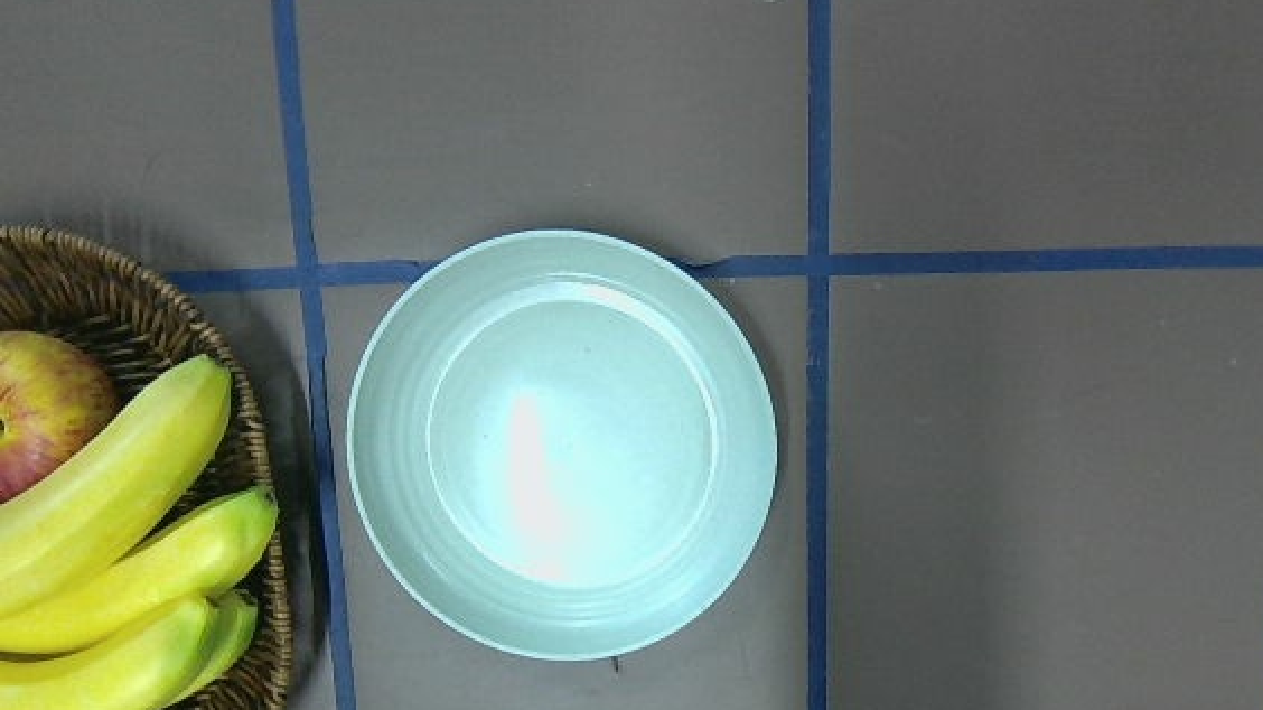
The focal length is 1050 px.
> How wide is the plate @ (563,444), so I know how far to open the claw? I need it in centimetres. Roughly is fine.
~20 centimetres
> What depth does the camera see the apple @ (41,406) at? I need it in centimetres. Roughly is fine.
~43 centimetres
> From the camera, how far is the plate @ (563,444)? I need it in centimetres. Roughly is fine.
~49 centimetres
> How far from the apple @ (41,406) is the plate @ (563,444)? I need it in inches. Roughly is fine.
~8 inches
